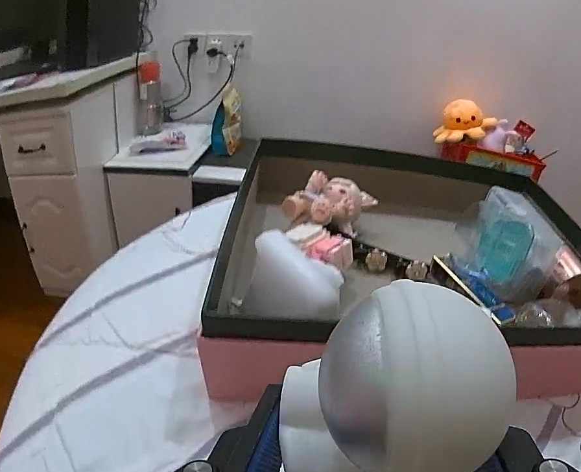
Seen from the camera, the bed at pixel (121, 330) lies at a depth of 8.9 inches.
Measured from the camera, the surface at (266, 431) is 3.6 inches away.
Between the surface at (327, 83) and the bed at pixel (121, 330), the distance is 49.8 inches.
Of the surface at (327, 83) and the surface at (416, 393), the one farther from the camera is the surface at (327, 83).
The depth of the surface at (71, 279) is 47.7 inches.
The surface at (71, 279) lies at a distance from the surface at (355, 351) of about 53.9 inches.
